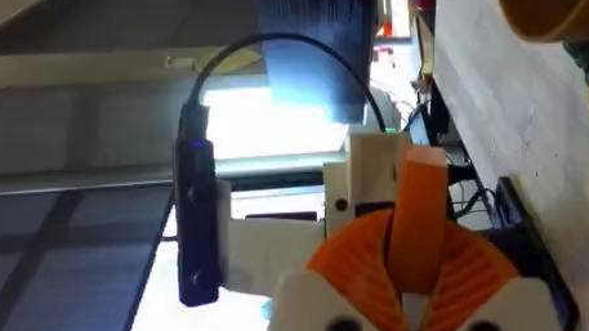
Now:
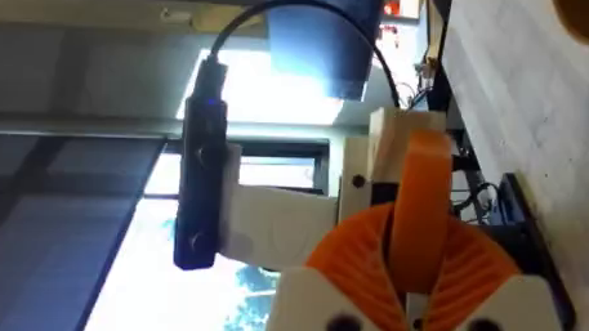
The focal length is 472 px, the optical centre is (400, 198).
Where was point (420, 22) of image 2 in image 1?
[413, 40]
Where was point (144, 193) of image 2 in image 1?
[164, 237]
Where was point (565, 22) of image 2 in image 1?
[510, 21]
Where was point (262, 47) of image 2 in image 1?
[264, 82]
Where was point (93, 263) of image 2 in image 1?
[118, 310]
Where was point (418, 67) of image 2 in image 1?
[414, 84]
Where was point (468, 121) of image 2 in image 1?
[462, 131]
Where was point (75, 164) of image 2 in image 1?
[94, 215]
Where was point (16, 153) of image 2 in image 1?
[37, 211]
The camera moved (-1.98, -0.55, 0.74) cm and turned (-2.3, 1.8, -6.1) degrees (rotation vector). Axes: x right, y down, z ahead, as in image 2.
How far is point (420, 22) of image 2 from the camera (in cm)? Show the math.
Match in image 1: (413, 40)
Lens distortion: small
With the camera's turn undone = (413, 40) rotated by (2.3, -1.8, 6.1) degrees = (416, 20)
Parallax in x = 416 - 420 = -4 px, too small to triangulate
Depth by eye: about 168.0 cm
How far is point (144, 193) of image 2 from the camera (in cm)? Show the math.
Match in image 1: (164, 237)
Lens distortion: small
With the camera's turn undone = (164, 237) rotated by (2.3, -1.8, 6.1) degrees = (144, 192)
Parallax in y = 192 - 193 = -1 px, too small to triangulate
Depth by eye: about 333.9 cm
